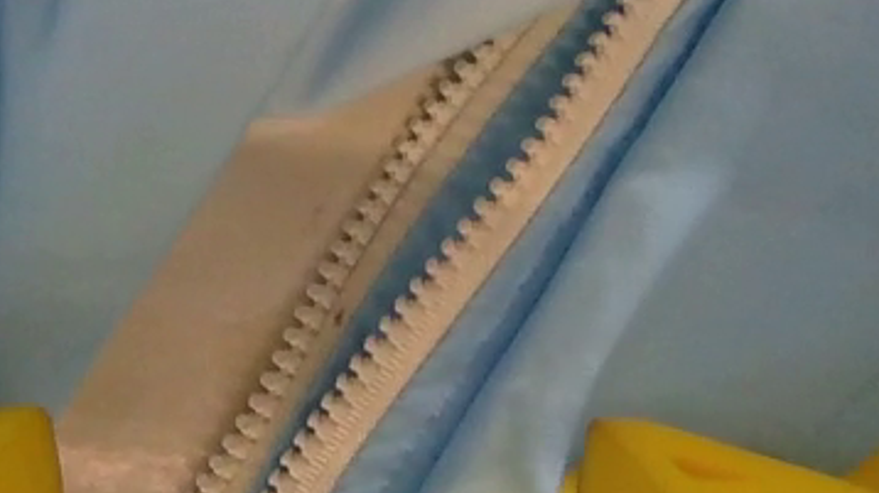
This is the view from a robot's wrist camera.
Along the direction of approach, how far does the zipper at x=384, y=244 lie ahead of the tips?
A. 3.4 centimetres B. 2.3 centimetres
B
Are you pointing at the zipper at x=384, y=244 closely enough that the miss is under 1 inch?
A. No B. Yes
B
